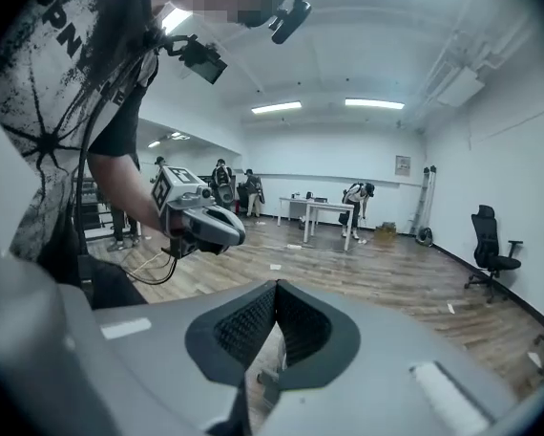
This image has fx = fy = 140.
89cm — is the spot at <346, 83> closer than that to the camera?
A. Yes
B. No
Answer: B.
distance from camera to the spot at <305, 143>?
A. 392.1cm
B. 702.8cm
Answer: A.
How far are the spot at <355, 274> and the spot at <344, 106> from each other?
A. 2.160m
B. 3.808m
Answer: B.
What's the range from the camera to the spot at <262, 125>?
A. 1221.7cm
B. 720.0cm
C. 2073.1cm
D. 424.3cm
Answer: D.
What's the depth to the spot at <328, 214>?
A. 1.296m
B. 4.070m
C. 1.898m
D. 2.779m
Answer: B.
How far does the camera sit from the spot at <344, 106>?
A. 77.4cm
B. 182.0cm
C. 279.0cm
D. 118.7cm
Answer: C.
